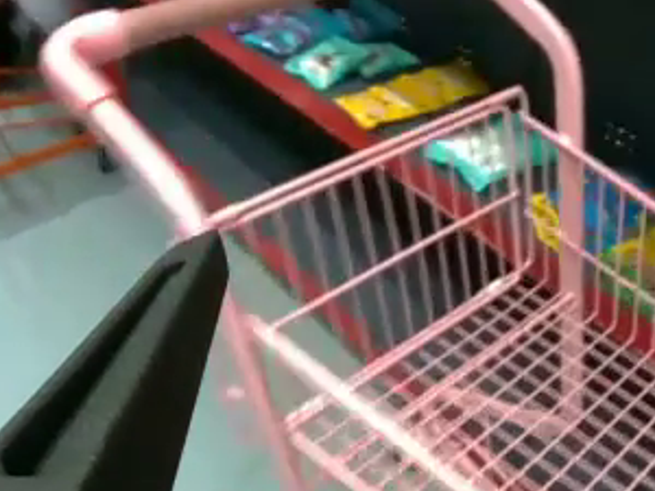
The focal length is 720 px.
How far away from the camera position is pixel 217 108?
75.54 inches

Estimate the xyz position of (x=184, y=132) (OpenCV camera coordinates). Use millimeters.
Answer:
(-336, -276, 1848)

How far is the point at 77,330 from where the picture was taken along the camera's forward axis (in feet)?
4.926

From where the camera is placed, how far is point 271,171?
168.7 centimetres

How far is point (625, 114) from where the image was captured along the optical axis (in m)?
1.012

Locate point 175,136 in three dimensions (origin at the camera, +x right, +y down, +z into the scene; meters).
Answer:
(-0.355, -0.264, 1.842)

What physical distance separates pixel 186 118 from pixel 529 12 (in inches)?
53.86

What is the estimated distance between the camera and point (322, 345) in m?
1.369

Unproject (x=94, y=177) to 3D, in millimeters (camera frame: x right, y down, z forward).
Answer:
(-555, -163, 1884)

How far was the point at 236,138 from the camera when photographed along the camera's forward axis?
180.9 cm

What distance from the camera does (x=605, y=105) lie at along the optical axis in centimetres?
103.6

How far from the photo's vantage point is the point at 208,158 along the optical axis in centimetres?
176.0

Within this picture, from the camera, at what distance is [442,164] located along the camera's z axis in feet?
3.295

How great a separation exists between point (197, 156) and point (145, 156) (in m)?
1.349
